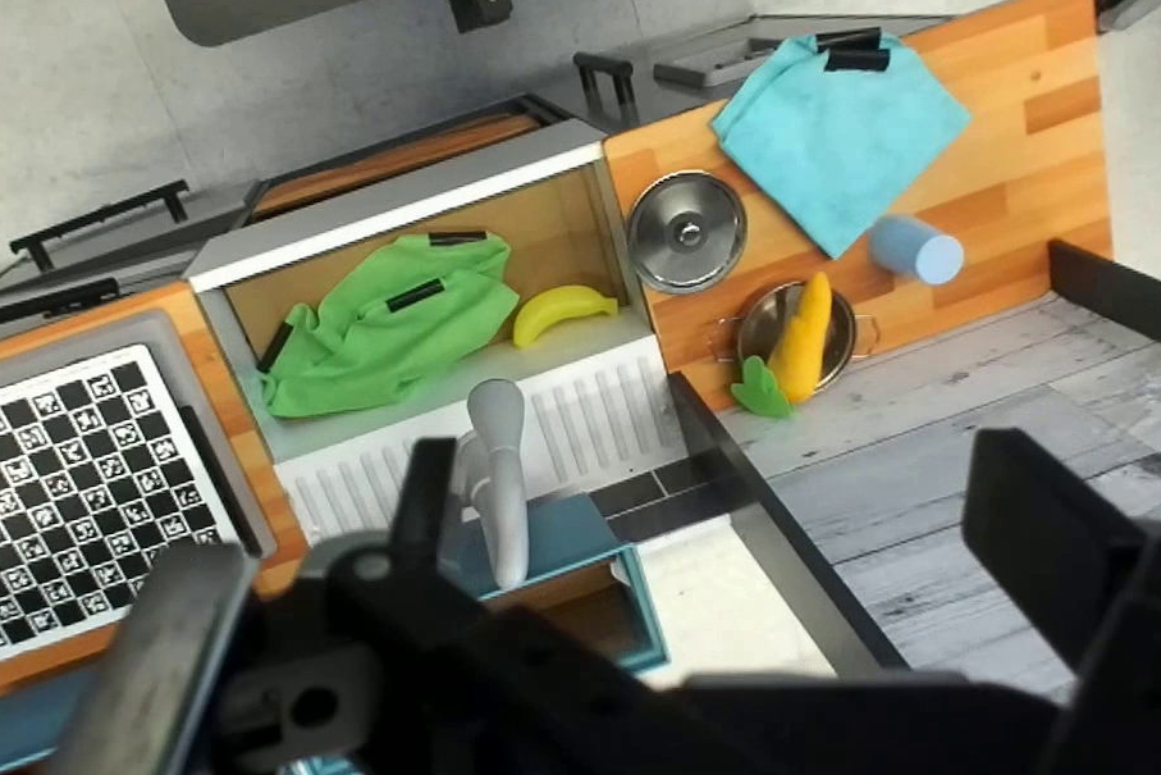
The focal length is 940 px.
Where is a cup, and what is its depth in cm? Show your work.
Pixel: (914, 247)
Endpoints: (868, 231), (961, 270)
Size in the image = sqrt((961 - 868)^2 + (270 - 231)^2) = 101 px
Actual size: about 7.7 cm
Distance from the camera = focal length * actual size / size in the image = 940 * 7.7 / 101 = 71.7 cm
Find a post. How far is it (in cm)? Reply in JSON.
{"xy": [796, 568], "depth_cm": 54.3}
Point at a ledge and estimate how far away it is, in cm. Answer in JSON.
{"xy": [612, 416], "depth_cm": 78.1}
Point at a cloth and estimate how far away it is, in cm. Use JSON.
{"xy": [841, 140], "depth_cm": 69.3}
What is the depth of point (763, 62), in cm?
75.3
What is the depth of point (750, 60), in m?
0.800
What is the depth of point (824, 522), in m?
0.598
